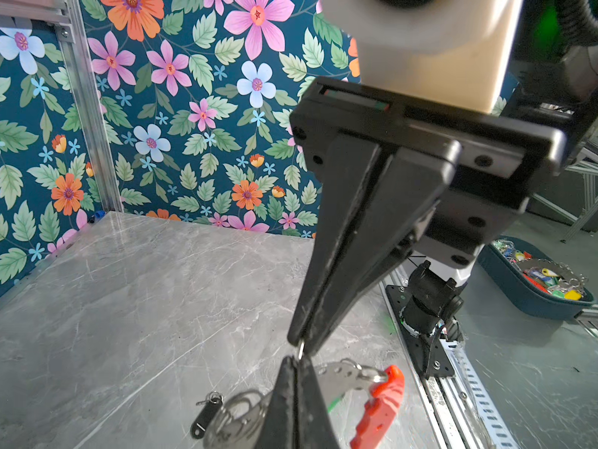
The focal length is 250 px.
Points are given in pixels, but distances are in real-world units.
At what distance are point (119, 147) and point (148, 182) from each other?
0.101 m

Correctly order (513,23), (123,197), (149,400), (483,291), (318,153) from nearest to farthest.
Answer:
(513,23) < (318,153) < (149,400) < (483,291) < (123,197)

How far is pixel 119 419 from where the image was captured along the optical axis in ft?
1.060

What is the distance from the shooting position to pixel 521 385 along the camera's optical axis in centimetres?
46.7

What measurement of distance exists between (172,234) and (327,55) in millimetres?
536

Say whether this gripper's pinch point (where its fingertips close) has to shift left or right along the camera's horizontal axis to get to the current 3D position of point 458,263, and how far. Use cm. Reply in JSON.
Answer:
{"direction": "right", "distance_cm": 8.2}

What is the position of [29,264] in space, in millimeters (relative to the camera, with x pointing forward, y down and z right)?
(488, 73, -530)

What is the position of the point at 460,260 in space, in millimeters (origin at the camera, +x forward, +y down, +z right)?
(128, 18, 82)

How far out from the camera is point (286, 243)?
68.1 centimetres

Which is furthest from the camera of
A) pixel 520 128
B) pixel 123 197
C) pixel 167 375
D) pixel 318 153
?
pixel 123 197

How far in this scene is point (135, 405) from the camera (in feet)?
1.108

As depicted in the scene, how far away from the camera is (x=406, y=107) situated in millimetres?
100

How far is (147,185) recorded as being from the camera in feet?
2.290

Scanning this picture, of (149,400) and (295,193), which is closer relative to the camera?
(149,400)

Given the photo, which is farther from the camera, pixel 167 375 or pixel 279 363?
pixel 279 363

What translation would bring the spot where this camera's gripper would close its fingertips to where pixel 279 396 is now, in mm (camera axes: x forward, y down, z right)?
(-22, -5, -4)

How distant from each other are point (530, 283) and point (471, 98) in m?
0.744

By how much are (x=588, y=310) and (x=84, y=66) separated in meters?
1.335

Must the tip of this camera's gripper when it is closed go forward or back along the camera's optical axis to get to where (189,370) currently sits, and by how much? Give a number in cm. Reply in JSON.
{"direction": "forward", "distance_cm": 29.2}

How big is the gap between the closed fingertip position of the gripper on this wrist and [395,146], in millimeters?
88

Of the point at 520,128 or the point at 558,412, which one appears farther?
the point at 558,412

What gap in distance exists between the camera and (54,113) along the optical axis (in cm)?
51.4

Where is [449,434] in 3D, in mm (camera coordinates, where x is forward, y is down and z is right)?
(379, 300, 230)

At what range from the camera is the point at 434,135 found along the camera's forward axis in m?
0.093

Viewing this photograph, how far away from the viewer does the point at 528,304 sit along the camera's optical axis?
0.613 meters

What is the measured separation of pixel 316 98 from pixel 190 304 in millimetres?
470

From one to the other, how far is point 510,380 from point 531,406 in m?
0.041
